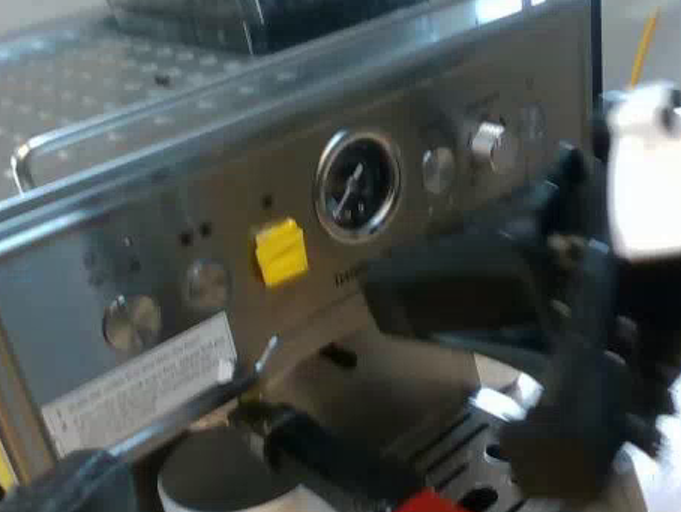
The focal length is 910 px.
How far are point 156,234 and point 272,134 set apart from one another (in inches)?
2.19

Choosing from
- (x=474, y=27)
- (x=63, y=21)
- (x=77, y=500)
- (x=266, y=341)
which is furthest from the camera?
(x=63, y=21)

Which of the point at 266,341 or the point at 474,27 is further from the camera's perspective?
the point at 474,27

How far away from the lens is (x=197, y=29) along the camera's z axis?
0.412 m

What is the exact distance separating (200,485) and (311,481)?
0.299ft

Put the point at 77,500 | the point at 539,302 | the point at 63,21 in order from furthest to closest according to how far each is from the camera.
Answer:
the point at 63,21 → the point at 539,302 → the point at 77,500

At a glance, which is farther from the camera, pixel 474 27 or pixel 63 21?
pixel 63 21

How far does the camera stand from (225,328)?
33.0cm

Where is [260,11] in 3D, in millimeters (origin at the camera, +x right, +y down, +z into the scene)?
(-33, -100, 385)

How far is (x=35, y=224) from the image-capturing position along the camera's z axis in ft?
0.902

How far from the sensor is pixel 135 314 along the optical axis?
304mm

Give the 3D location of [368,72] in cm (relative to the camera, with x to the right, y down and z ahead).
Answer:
(1.1, -6.9, 34.9)

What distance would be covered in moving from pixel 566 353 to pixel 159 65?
0.849 feet

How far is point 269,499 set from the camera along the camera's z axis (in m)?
0.402

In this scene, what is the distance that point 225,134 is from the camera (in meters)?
0.312

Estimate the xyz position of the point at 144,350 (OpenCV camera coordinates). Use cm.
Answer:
(-6.5, 3.2, 30.9)

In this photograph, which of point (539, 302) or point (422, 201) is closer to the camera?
point (539, 302)

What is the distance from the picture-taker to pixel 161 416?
0.321m

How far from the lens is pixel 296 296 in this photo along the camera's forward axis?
1.147 feet

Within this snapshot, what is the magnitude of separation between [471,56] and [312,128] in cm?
8.7

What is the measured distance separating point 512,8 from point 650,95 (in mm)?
192

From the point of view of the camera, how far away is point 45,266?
279 mm

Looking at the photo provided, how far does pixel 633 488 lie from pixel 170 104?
14.16 inches
